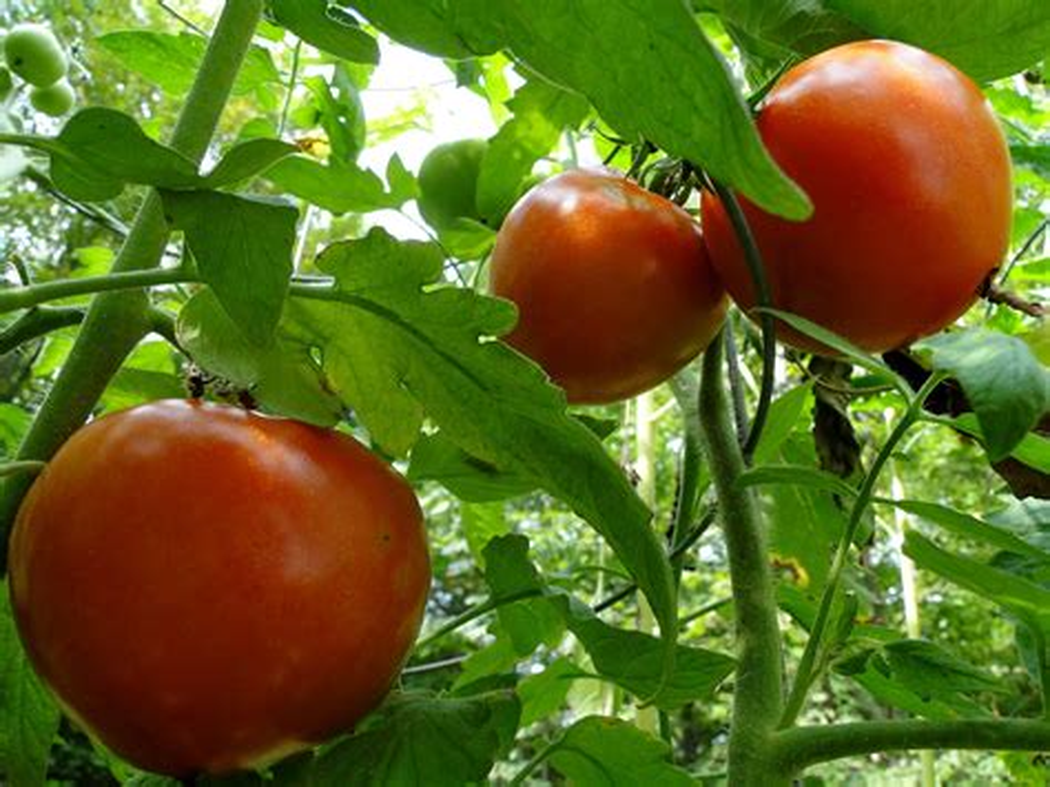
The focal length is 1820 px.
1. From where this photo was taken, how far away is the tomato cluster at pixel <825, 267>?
around 0.396 meters
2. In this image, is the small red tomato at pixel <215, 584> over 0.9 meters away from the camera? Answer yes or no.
no
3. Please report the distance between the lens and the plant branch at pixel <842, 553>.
around 0.389 meters
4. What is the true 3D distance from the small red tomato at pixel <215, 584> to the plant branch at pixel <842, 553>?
around 0.134 meters
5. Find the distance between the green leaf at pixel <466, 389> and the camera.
around 0.382 meters
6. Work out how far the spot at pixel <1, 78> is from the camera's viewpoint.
around 0.434 meters
